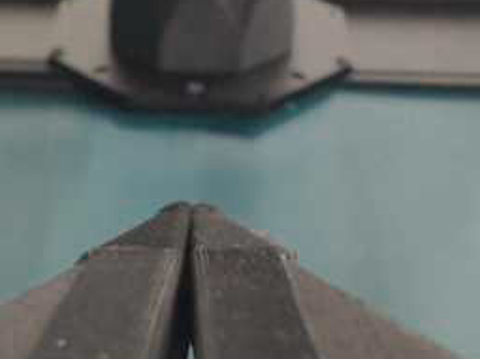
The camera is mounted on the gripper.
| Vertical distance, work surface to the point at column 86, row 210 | 0.000 metres |
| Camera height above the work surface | 0.373 metres |
